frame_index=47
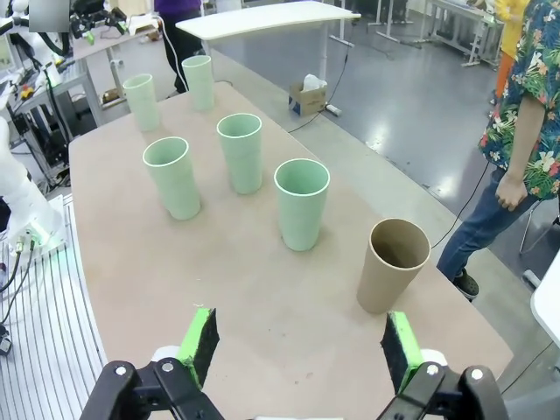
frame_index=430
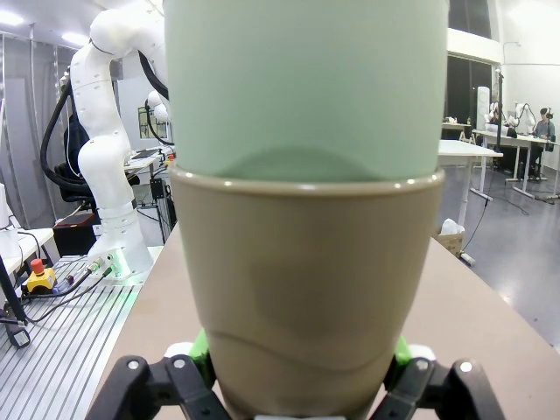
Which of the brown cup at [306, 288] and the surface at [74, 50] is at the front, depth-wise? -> the brown cup at [306, 288]
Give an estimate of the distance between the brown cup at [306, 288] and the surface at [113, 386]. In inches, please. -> around 2.6 in
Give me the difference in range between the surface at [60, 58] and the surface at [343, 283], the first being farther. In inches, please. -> around 126.1 in
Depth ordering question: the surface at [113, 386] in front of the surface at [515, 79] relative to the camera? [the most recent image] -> yep
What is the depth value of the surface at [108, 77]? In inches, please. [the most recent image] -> around 25.9 in
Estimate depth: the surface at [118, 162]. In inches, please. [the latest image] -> around 28.6 in
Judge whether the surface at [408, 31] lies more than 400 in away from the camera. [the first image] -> nope
